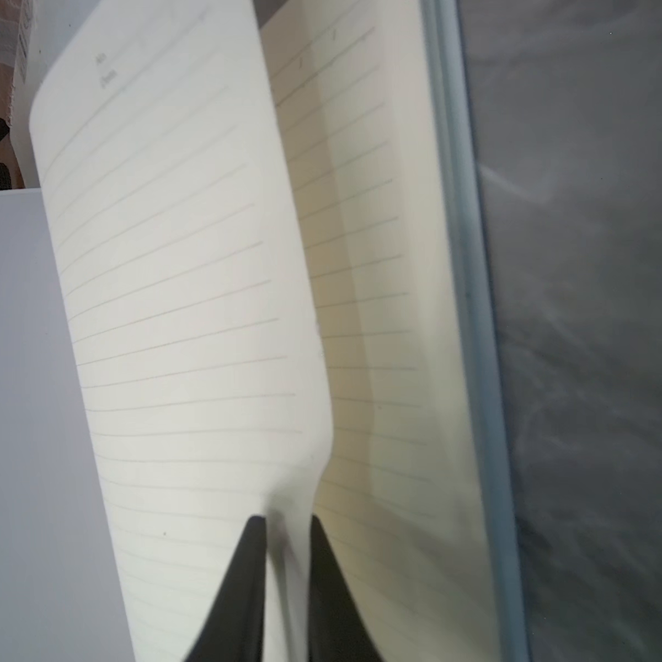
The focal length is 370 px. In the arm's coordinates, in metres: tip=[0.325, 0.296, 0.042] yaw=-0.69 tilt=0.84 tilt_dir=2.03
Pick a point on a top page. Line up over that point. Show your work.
Top page: pixel (176, 258)
Going straight down, the gripper lands at: (353, 489)
Offset right in the picture: about -0.037 m
Offset up in the picture: about 0.065 m
Picture right, in the arm's axes = (cos(yaw), sin(yaw)) = (cos(-0.69), sin(-0.69)) = (0.771, -0.637)
Picture up, in the arm's axes = (-sin(yaw), cos(yaw)) = (0.637, 0.771)
Move = offset right * picture right + offset up * picture up = -0.037 * (0.771, -0.637) + 0.065 * (0.637, 0.771) = (0.013, 0.074) m
Target = tip + move = (0.325, 0.296) + (0.013, 0.074) = (0.338, 0.370) m
Length of the move = sqrt(0.013^2 + 0.074^2) = 0.075 m
Lined up already (within 0.02 m)? 0.075 >= 0.02, so no
